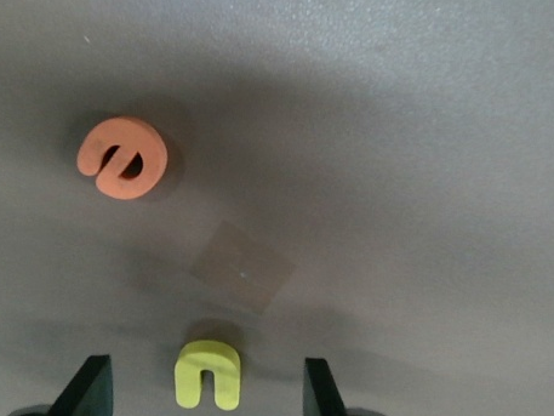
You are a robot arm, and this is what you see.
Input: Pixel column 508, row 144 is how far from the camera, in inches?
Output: 5.9 in
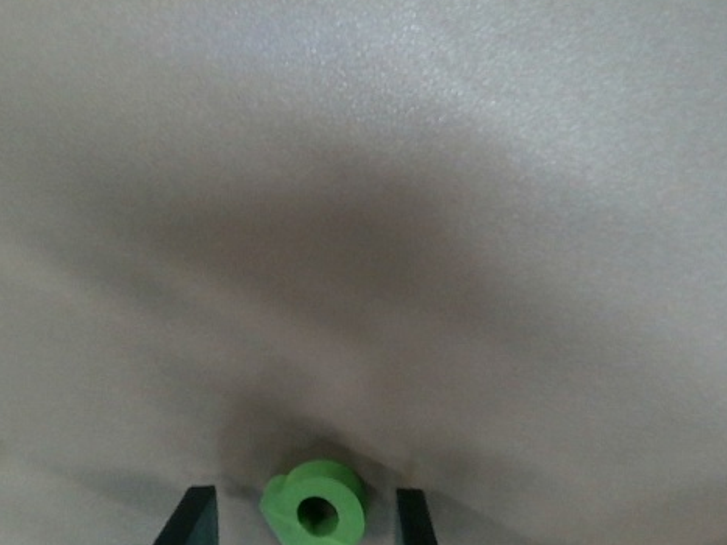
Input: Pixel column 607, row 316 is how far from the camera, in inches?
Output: 5.7 in
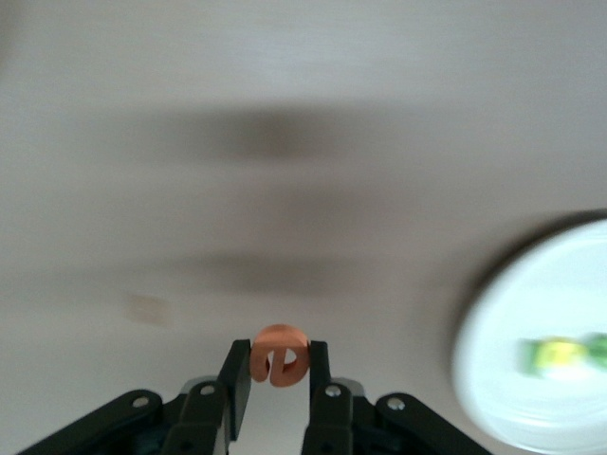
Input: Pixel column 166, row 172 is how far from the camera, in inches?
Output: 9.2 in
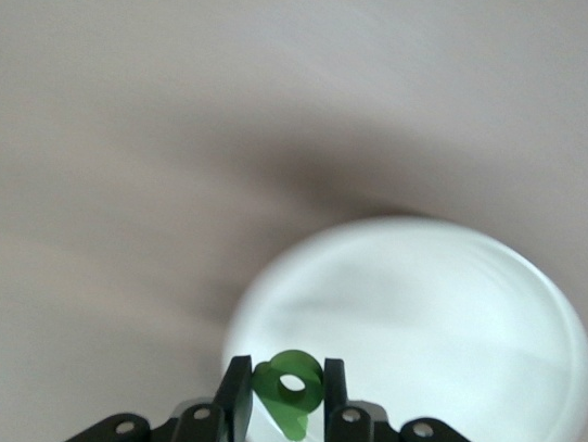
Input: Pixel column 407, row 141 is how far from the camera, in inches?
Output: 8.6 in
